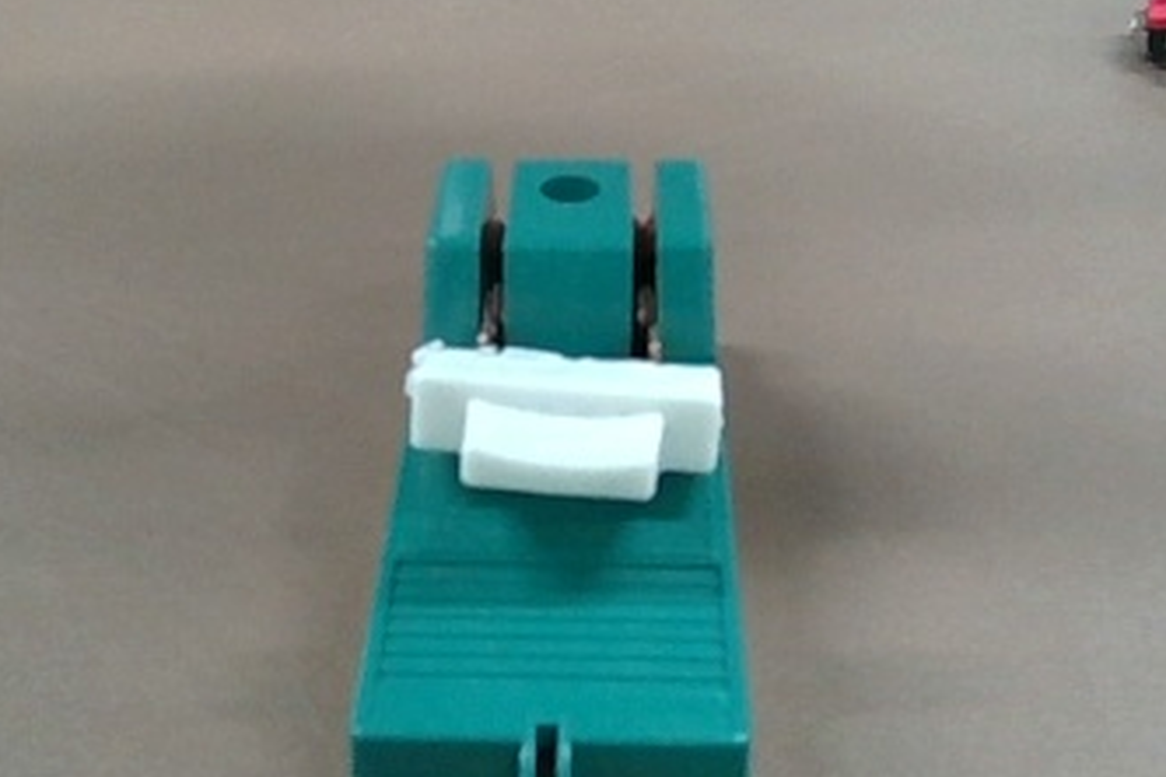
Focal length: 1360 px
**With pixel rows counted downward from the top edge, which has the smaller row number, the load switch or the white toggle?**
the white toggle

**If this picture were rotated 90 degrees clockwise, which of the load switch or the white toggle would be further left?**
the load switch

